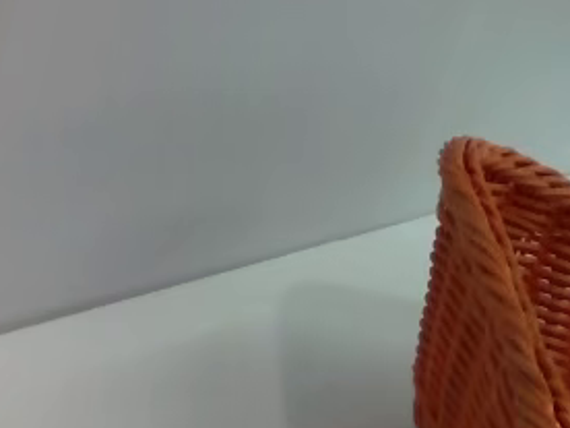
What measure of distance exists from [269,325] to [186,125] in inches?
3.99

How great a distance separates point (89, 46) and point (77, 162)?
0.149 feet

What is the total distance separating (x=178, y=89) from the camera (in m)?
0.430

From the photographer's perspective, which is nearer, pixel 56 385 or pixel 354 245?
pixel 56 385

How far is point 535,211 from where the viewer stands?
0.472 m

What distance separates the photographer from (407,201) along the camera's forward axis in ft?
1.965

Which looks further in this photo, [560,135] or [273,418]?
[560,135]

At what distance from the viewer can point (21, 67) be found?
0.377 meters

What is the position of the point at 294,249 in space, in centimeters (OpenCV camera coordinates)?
(0.4, 1.5, 55.1)

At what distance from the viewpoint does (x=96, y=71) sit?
1.307 feet

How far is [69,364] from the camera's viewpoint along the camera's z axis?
0.448 metres

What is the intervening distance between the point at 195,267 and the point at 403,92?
116 mm

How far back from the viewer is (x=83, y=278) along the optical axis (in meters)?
0.460

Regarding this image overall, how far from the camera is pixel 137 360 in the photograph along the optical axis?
46.2cm

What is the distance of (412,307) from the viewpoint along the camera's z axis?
553 millimetres

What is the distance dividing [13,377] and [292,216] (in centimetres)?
14.6

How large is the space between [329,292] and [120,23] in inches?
7.36

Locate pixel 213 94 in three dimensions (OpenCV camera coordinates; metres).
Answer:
(-0.025, -0.042, 0.445)

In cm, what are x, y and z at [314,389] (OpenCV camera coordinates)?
(1.1, 6.7, 48.2)

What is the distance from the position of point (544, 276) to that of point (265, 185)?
116 mm
